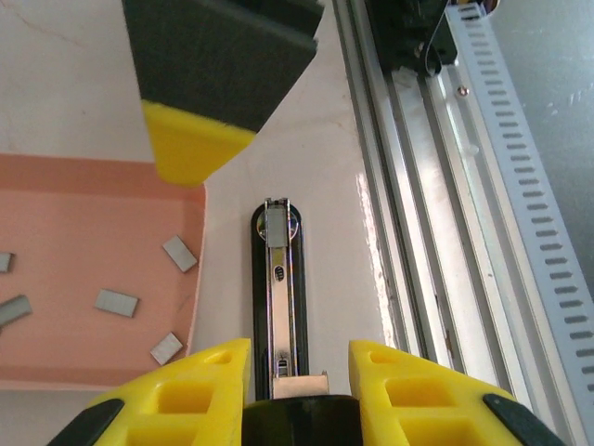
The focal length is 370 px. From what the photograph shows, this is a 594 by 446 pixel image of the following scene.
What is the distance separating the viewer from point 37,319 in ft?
0.75

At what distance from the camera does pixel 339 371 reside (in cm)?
23.7

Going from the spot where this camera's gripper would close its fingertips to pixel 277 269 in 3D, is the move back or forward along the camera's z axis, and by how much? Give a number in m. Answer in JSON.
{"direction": "forward", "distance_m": 0.142}

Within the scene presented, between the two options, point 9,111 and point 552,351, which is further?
point 9,111

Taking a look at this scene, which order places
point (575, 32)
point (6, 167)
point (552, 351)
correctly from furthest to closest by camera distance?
point (575, 32), point (552, 351), point (6, 167)

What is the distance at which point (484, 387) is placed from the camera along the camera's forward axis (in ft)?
0.22

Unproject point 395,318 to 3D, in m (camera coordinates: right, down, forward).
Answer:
(0.068, 0.066, 0.251)

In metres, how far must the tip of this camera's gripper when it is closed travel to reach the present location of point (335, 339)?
0.16

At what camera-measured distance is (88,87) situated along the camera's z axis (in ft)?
0.95

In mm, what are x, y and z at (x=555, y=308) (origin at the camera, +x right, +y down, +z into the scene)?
(188, 62, 263)

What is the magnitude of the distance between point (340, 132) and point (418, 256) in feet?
0.38

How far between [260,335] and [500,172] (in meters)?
0.23

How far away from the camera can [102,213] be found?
0.838 feet

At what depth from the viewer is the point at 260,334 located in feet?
0.77

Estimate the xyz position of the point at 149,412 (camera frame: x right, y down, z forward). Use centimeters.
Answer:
(-2.5, 3.2, 6.1)

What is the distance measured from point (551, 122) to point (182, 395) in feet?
1.22

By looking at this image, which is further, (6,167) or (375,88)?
(375,88)

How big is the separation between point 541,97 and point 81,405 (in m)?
0.43

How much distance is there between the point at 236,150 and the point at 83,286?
0.18 m

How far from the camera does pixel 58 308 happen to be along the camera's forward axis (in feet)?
0.77

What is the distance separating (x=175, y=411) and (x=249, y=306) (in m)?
0.18

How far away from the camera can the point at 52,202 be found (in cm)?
25.5

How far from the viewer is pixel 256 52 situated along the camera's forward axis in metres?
0.11

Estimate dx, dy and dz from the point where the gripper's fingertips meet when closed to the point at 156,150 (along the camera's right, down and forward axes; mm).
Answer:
(-47, -58, 24)

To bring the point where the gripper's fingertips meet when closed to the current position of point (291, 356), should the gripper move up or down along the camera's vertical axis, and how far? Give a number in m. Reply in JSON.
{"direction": "down", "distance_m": 0.047}

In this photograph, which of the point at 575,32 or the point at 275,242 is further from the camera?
the point at 575,32

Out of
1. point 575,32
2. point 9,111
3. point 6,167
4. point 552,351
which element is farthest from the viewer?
point 575,32
